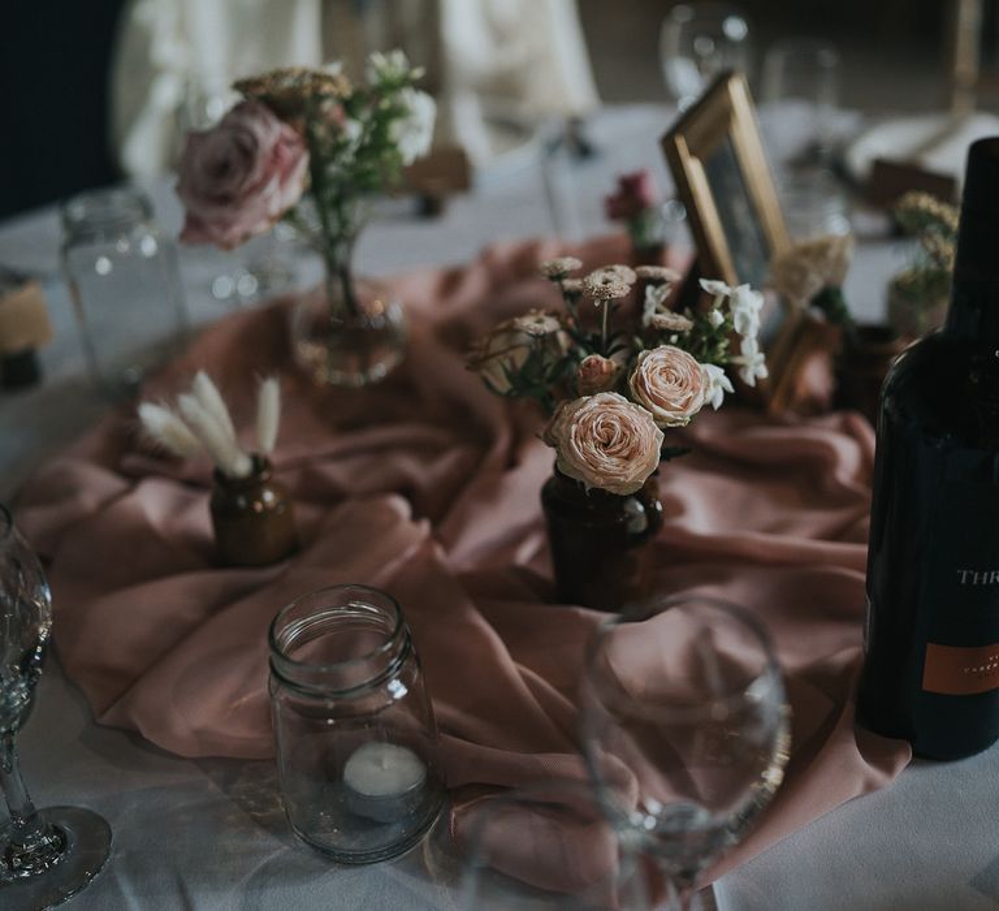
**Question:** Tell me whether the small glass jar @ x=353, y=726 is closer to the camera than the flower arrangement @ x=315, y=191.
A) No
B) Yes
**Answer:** B

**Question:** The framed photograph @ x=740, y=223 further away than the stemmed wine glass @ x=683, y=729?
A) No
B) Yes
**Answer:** B

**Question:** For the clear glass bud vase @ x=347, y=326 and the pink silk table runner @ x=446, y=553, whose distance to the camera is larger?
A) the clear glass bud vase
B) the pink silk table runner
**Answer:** A

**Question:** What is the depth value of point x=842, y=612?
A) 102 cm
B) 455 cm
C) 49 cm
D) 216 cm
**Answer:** A

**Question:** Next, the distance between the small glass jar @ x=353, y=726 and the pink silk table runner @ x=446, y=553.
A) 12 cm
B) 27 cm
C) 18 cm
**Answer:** C

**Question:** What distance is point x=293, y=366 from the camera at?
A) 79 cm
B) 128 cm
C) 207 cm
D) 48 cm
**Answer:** B

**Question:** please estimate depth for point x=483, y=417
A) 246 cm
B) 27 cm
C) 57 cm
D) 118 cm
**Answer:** D

